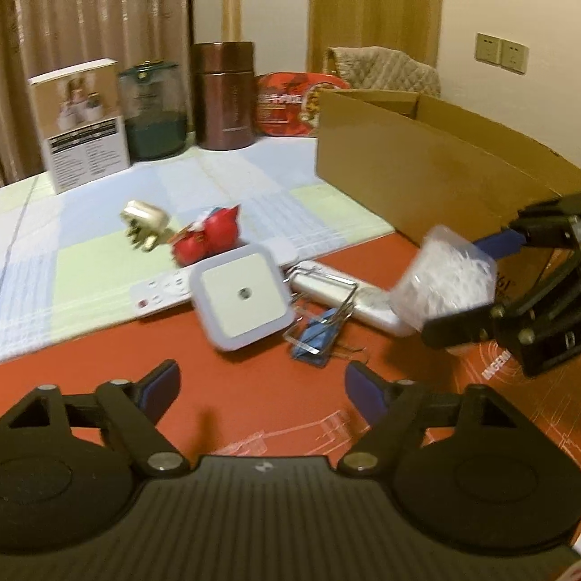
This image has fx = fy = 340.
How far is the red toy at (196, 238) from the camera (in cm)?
31.0
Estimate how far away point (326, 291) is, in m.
0.259
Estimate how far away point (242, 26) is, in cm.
77.6
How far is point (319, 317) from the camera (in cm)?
24.1
